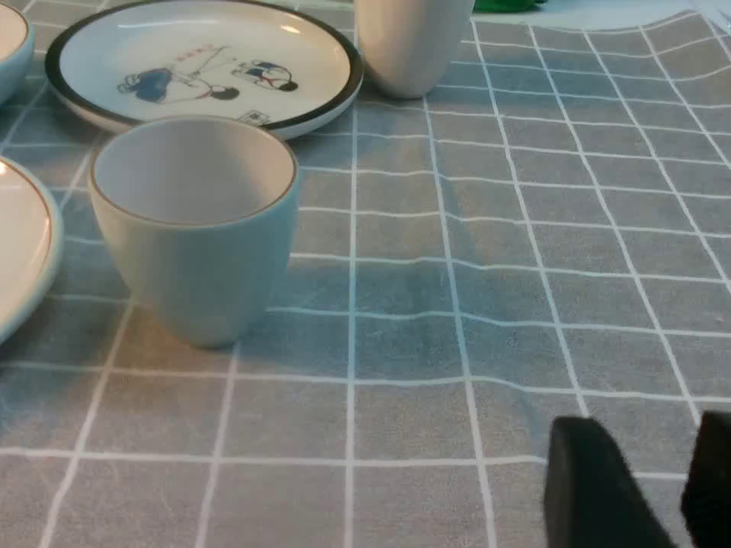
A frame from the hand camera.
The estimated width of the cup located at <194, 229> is 6.8 cm.
